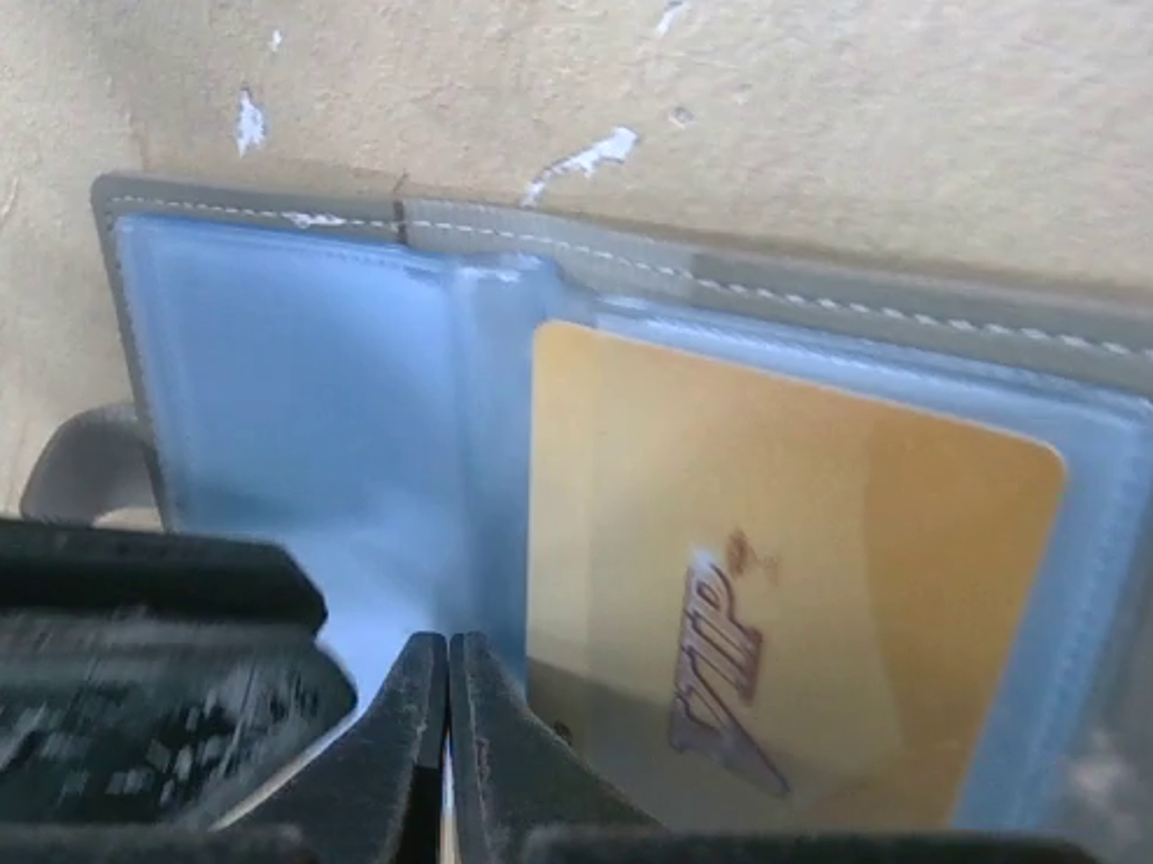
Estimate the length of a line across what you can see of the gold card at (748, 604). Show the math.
Physical size ≈ 5.6 cm
Opposite edges: (529, 550), (1004, 667)
Apparent size = √((1004 - 529)² + (667 - 550)²) = 489 px
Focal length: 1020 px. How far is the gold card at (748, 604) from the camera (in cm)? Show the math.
Distance = focal length · physical size / apparent size = 1020 · 5.6 / 489 = 11.7 cm
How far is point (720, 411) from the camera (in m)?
0.109
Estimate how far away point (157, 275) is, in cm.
15.2
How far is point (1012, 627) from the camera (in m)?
0.103
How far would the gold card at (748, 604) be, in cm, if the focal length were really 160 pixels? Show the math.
Distance = focal length · physical size / apparent size = 160 · 5.6 / 489 = 1.8 cm
